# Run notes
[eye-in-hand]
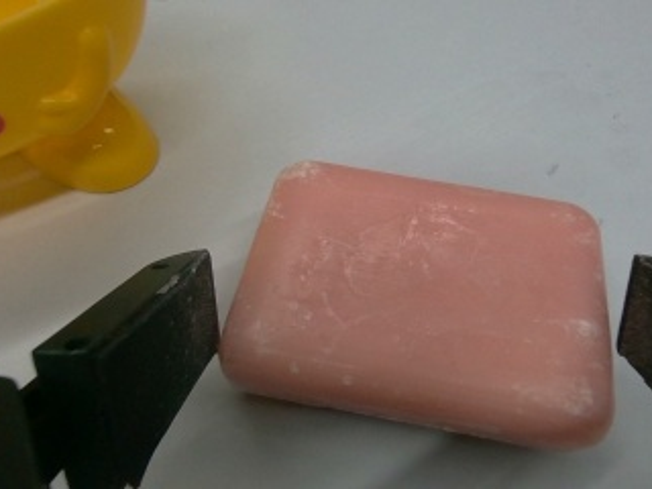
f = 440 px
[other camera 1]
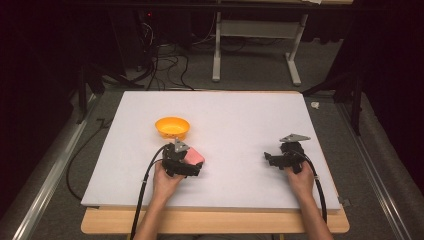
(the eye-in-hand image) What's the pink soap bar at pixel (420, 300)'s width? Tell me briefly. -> 0.070 metres or so.
